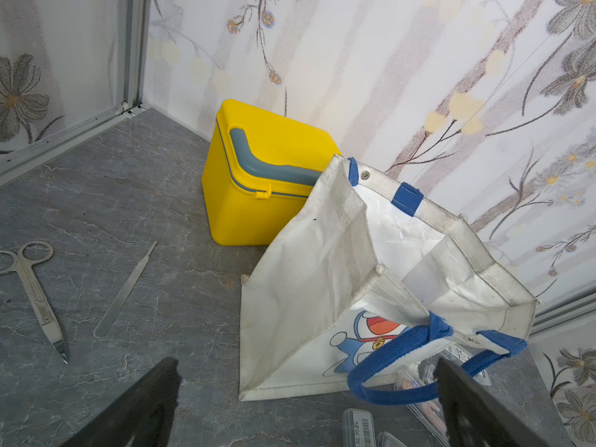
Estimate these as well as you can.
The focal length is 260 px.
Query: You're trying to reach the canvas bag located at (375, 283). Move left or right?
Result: It's right for the canvas bag located at (375, 283).
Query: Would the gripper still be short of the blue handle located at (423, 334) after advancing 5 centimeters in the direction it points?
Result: yes
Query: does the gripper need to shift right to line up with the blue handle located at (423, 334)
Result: yes
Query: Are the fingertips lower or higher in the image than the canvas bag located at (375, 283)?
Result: The fingertips are lower in the image.
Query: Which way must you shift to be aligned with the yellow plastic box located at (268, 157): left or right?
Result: Left, I think.
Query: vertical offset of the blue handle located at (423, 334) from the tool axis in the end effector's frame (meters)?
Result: For the arm to point straight at the blue handle located at (423, 334), its up/down shift in gripper coordinates is 0.069 meters down.
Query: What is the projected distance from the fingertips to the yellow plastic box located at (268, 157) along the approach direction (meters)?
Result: That'd be 0.265 meters.
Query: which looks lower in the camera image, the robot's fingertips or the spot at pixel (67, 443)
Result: In the camera image, the spot at pixel (67, 443) appears lower than the robot's fingertips.
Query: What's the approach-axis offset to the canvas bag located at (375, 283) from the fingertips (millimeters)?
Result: The canvas bag located at (375, 283) is 78 millimeters ahead.
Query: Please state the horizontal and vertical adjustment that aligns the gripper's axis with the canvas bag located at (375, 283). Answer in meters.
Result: To line the gripper up with the canvas bag located at (375, 283) in its own frame, it should move 0.047 meters right and 0.025 meters down.
